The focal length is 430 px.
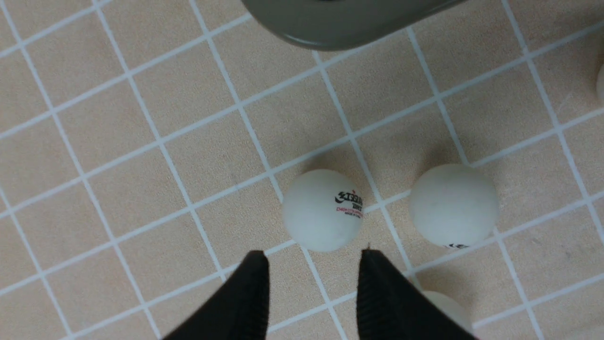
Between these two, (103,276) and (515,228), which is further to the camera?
(103,276)

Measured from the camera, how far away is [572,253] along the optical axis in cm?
22.4

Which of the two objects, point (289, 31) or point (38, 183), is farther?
point (38, 183)

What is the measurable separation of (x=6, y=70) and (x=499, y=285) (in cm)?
29.7

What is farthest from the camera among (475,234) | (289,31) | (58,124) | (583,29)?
(58,124)

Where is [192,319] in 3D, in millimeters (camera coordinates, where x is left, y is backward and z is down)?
(21, -81, 27)

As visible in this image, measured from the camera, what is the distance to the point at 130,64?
0.23 metres

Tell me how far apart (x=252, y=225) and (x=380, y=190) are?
0.239ft

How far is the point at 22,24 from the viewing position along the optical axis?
0.24 meters

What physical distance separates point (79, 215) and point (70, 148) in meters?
0.04

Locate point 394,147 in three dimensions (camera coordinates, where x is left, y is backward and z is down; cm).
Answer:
(-4.8, -22.7, -1.5)

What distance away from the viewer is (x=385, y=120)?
0.742 ft

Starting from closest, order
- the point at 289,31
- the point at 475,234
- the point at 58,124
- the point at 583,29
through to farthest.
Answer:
the point at 289,31
the point at 475,234
the point at 583,29
the point at 58,124

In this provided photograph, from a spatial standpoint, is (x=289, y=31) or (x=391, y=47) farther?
(x=391, y=47)

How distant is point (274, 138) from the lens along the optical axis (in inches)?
9.12

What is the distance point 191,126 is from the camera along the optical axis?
0.23 meters

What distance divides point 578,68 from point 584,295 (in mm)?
118

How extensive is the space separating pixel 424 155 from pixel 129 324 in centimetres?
19.1

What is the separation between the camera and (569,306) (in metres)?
0.23

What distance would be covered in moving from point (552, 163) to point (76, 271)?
0.27 metres

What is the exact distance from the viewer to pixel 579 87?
0.713 ft

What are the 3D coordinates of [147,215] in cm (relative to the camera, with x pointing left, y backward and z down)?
(8.8, -24.1, 2.3)

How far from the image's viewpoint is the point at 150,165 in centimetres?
23.9
